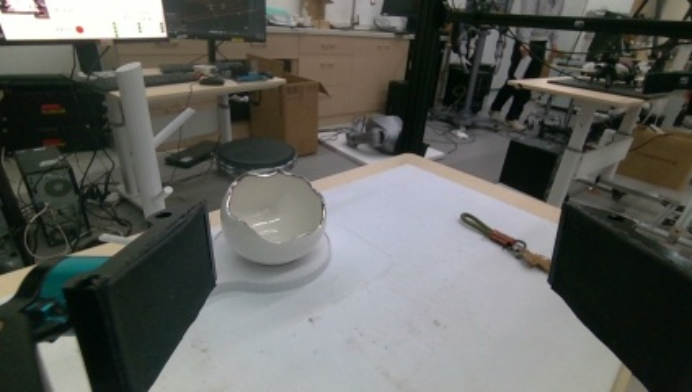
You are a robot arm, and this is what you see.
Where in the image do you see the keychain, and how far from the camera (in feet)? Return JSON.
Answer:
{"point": [498, 234], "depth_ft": 1.9}
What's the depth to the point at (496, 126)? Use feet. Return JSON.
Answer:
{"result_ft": 12.0}
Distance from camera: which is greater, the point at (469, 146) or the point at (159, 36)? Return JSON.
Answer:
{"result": "point at (469, 146)"}
